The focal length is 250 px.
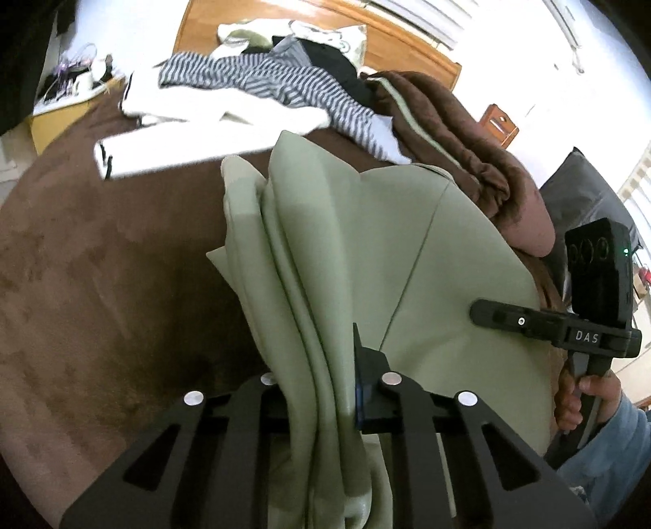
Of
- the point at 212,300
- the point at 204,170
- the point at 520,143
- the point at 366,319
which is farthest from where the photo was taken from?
the point at 520,143

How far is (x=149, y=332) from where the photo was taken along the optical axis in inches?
6.64

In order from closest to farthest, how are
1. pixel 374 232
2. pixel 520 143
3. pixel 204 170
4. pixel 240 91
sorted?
1. pixel 374 232
2. pixel 204 170
3. pixel 240 91
4. pixel 520 143

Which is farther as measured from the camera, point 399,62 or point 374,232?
point 399,62

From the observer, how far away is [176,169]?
28.7cm

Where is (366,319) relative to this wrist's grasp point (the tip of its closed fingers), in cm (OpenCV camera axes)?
(2.5, -0.4, 1.8)

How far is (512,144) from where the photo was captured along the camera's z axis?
151.3 centimetres

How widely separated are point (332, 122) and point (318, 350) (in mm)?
625

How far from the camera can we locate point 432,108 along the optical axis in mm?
690

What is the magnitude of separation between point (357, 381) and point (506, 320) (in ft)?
0.440

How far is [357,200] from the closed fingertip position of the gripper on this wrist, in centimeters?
10.4

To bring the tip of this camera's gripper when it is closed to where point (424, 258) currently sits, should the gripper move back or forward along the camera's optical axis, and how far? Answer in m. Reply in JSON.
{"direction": "forward", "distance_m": 0.043}

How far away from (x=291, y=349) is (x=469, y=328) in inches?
5.16

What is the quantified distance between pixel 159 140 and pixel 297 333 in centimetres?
38.1

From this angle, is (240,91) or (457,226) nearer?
(457,226)

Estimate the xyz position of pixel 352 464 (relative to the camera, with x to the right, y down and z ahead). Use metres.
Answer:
(0.009, 0.071, 0.070)

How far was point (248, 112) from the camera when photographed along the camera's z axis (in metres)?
0.408

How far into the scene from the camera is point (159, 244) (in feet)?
0.717

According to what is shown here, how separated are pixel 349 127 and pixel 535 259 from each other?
770 millimetres

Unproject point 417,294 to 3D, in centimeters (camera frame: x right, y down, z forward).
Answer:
(6.2, 1.7, 16.2)

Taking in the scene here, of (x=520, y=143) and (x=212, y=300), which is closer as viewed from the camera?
(x=212, y=300)

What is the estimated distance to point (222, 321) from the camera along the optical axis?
205 mm

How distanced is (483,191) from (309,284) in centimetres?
62.7

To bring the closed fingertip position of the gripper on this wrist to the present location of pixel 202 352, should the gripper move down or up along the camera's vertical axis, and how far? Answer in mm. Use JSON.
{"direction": "down", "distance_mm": 35}

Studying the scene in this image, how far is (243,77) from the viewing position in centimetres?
48.0

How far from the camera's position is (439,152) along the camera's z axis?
2.042 ft

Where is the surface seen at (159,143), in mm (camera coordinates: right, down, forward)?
(-251, -188, 278)
